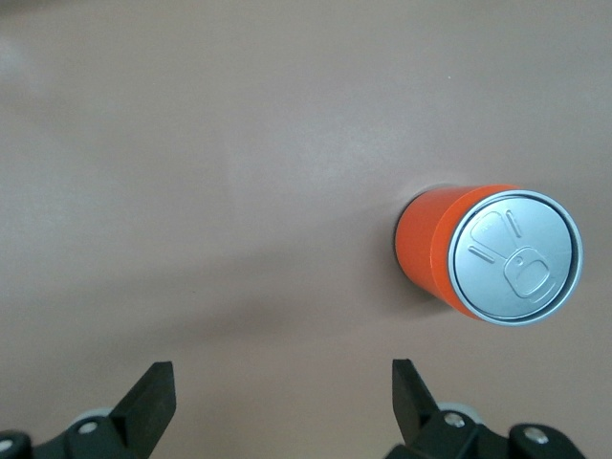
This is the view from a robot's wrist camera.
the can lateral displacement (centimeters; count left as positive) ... -23.8
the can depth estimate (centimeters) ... 44.2
